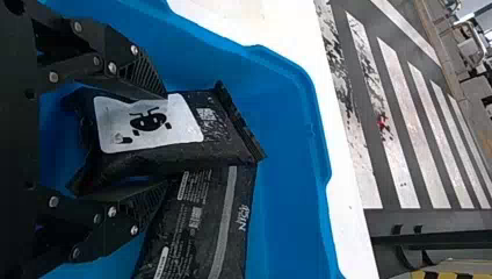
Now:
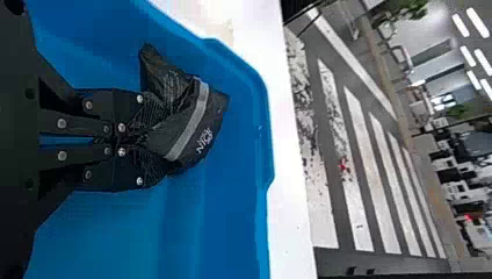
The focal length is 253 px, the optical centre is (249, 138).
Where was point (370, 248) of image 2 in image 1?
[416, 205]
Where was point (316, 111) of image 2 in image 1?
[348, 70]
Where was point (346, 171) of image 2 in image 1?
[385, 129]
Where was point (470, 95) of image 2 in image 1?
out of view
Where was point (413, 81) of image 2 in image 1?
[460, 17]
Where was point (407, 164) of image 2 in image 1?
[455, 113]
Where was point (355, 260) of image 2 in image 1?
[401, 219]
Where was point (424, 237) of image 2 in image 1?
[476, 189]
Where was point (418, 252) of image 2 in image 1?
[470, 205]
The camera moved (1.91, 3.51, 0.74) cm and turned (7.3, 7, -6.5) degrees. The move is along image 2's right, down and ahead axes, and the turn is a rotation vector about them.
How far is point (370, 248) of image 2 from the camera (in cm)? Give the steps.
Same point in image 1: (416, 205)
Lens distortion: small
Without the rotation = (416, 205) rotated by (-7.3, -7, 6.5) degrees = (371, 252)
Shift in y = 252 - 248 = 4 px, too small to triangulate
Estimated depth ≈ 235.7 cm
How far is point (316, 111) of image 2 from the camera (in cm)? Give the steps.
Same point in image 1: (348, 70)
Lens distortion: small
Without the rotation = (348, 70) rotated by (-7.3, -7, 6.5) degrees = (317, 115)
Shift in y = 115 - 111 = 4 px, too small to triangulate
Estimated depth ≈ 254.9 cm
